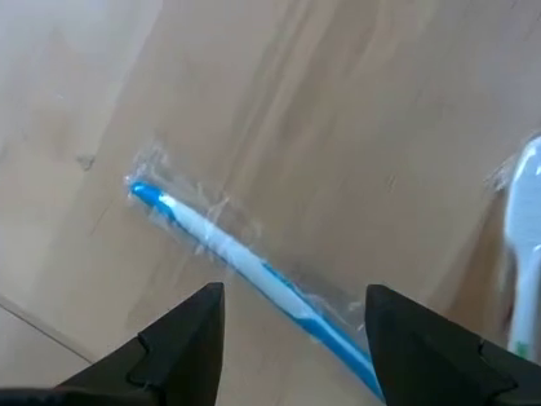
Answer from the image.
> side-to-side offset of the blue toothbrush at [252, 276] from fingertips
No need to be exact. Say it as you would aloud.
one centimetre to the left
> Give the depth of the white brush at [532, 206] relative to the camera. No need to be exact. Say it as you would aloud.
twelve centimetres
> For the fingers to point straight at the white brush at [532, 206], how much horizontal and vertical travel is needed? No need to be exact. Say it as you would aloud.
seven centimetres to the right and two centimetres up
> Would the hand remain short of the blue toothbrush at [252, 276] following a 2 centimetres forward move along its axis? Return a boolean.
true
